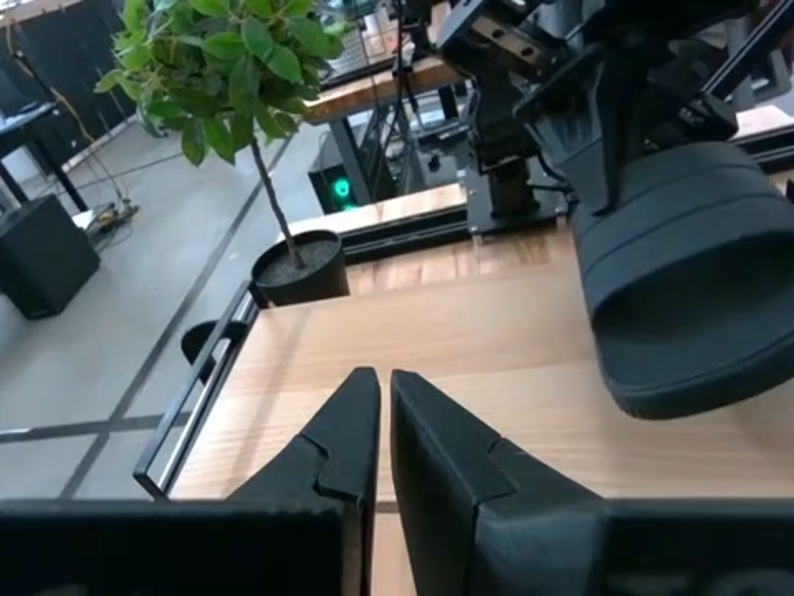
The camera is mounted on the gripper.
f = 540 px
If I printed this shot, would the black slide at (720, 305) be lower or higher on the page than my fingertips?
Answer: The black slide at (720, 305) is higher in the shot.
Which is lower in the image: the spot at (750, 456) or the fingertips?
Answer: The spot at (750, 456) is lower in the image.
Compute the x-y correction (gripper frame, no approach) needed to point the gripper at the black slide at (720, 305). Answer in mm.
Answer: You'd move 149 mm to the right and 22 mm down.
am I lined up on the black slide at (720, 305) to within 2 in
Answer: no
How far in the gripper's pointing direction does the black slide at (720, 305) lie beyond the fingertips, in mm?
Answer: That'd be 114 mm.
